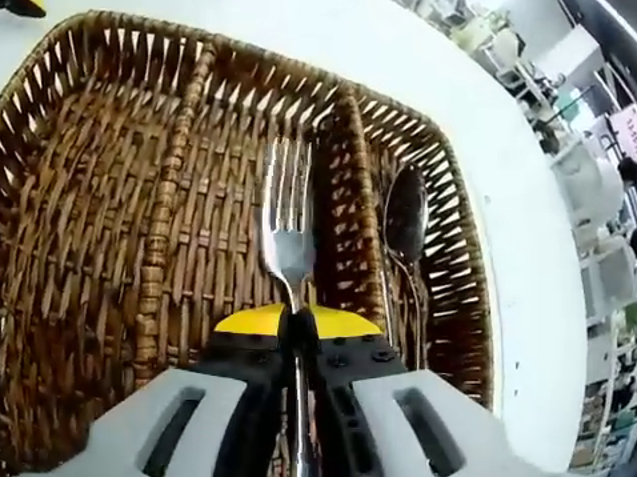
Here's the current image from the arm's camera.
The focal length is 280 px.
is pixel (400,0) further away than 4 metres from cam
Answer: No
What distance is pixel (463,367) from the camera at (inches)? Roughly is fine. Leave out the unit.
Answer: 6
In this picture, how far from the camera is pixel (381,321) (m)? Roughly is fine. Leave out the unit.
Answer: 0.11
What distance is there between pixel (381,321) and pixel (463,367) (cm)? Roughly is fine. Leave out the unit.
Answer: 8
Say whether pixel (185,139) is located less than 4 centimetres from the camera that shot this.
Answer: No
